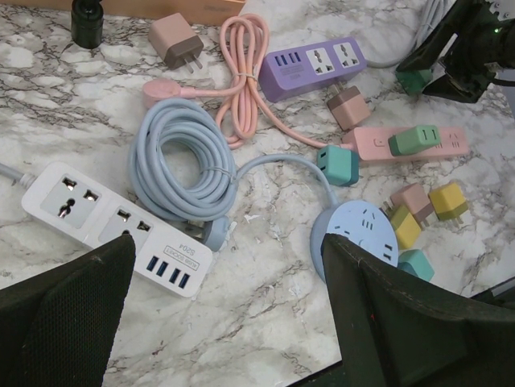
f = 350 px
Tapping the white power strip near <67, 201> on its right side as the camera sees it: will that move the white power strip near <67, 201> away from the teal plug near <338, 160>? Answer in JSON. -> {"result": "yes"}
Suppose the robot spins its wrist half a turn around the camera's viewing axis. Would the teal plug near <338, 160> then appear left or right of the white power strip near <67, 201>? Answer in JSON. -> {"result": "left"}
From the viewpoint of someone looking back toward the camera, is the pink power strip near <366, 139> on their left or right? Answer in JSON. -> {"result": "left"}
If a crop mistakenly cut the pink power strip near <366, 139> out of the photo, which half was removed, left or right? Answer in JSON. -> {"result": "right"}
